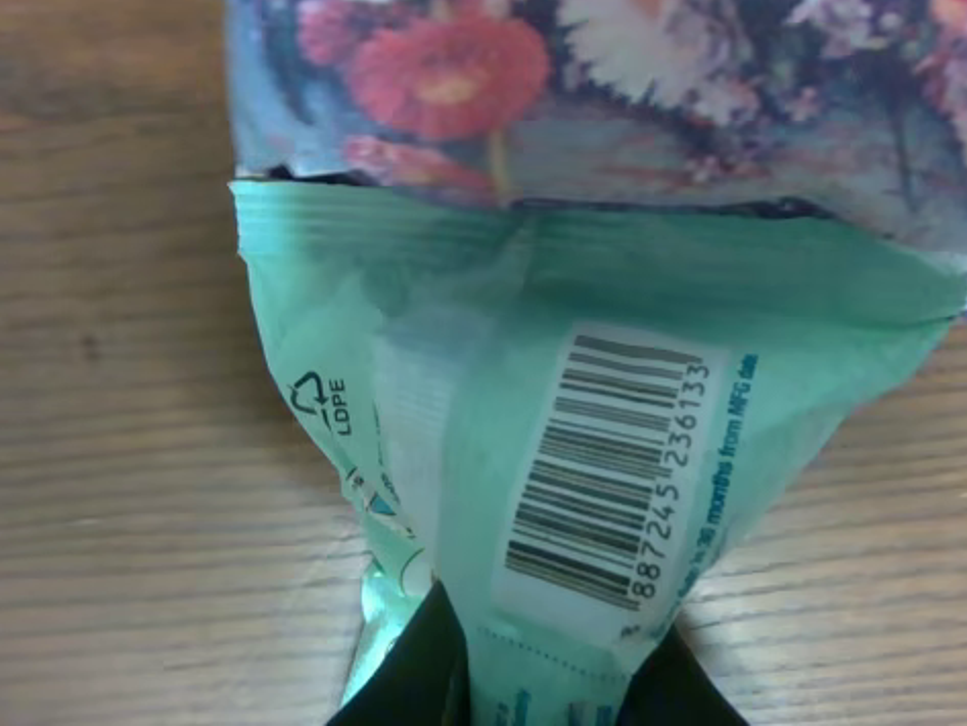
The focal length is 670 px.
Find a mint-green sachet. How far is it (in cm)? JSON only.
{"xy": [571, 377], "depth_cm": 7.3}
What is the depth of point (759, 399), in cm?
7.1
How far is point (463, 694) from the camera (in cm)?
7.0
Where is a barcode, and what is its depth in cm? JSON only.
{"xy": [593, 540], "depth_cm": 6.7}
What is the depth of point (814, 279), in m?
0.084
